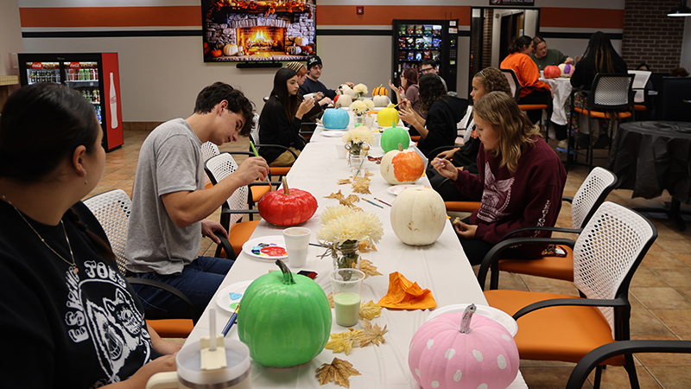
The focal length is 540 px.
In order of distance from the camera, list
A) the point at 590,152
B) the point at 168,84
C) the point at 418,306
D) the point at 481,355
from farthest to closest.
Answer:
the point at 168,84
the point at 590,152
the point at 418,306
the point at 481,355

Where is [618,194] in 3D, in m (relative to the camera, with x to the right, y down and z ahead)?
(2.87, 0.00, 5.70)

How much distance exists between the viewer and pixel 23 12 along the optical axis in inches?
391

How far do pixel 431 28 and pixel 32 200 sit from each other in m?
9.46

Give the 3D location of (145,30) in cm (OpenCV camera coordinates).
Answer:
(-369, -302, 999)

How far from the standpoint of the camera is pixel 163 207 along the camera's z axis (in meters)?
2.12

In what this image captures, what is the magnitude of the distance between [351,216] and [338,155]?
222cm

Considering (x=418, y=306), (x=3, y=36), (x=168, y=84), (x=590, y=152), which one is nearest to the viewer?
(x=418, y=306)

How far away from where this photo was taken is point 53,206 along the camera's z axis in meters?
1.14

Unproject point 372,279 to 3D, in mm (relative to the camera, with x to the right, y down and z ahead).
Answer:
(87, 272, 1733)

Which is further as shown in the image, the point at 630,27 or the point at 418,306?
the point at 630,27

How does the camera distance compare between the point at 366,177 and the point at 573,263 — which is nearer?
the point at 573,263

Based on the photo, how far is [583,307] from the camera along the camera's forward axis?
6.97ft

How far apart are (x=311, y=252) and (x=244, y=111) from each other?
778 millimetres

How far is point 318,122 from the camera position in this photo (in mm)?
5453

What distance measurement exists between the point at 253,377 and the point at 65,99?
71cm

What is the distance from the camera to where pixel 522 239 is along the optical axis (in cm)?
234

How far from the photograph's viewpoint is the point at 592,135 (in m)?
6.85

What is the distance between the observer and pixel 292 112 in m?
5.01

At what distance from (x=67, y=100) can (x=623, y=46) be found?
11238 millimetres

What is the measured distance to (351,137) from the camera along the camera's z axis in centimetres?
322

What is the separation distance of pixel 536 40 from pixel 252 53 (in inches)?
196

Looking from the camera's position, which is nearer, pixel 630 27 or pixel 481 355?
pixel 481 355
